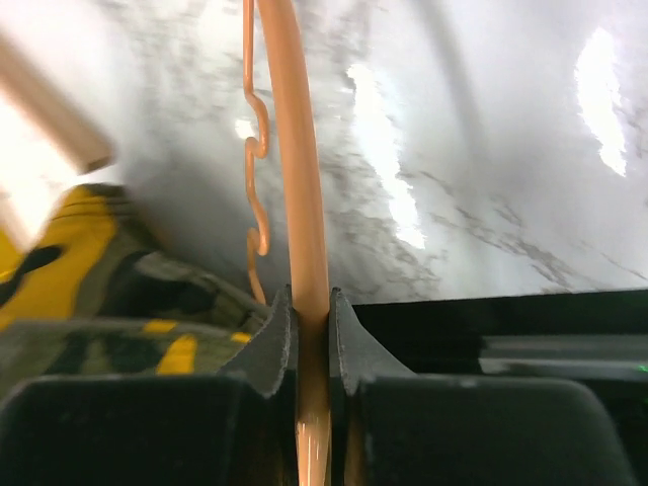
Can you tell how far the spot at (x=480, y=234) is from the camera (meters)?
It's about 0.183 m away.

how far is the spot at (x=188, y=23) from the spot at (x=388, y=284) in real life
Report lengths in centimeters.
My estimate is 17.0 cm.

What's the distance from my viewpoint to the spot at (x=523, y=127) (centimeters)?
Maybe 15.5 cm.

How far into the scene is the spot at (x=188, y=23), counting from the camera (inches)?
Around 7.8 in.

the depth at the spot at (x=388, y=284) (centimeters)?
Maybe 21.9 cm.

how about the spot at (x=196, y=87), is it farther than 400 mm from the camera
no

